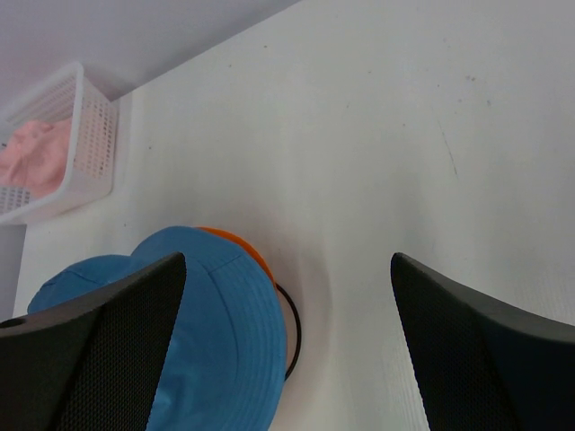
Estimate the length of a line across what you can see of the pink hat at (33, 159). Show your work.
Real size ≈ 13.4 cm
Edges: (30, 191), (37, 120)
Size in pixels = sqrt((37 - 30)^2 + (191 - 120)^2) = 71 px
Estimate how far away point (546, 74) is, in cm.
34.5
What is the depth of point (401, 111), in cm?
41.2
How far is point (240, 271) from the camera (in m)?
0.320
